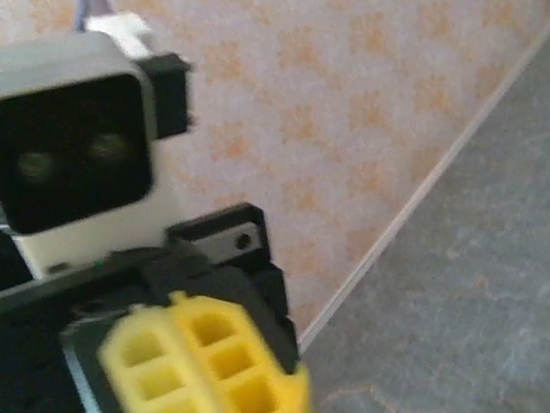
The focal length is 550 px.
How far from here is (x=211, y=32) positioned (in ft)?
2.176

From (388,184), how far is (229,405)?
2.215 feet

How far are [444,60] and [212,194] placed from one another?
1.171 ft

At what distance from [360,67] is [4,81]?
638 millimetres

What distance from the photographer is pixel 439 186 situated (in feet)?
2.191

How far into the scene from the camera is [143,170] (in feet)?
0.499

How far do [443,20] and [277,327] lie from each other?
0.684 m

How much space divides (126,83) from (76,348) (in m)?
0.066

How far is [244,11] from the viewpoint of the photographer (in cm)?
66.7

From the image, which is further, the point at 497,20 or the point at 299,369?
the point at 497,20

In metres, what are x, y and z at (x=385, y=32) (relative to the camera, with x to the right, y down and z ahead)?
(0.142, -0.221, 0.716)

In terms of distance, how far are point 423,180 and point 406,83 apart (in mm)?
139

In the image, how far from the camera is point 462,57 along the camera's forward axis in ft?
2.460

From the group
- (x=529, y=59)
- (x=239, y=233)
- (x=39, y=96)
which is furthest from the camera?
(x=529, y=59)

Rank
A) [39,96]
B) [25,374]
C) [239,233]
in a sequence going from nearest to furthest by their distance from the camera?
[39,96] < [25,374] < [239,233]

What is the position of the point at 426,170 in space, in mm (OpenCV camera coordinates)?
(214, -50, 781)

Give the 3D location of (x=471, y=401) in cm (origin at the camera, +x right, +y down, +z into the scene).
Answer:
(16.5, 16.4, 44.7)

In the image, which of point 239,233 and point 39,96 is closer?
point 39,96

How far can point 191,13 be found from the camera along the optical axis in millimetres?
653

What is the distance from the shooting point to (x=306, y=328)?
2.355 ft

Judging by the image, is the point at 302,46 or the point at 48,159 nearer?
the point at 48,159

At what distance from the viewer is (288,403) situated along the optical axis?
126 mm

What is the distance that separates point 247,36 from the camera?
67.4 centimetres
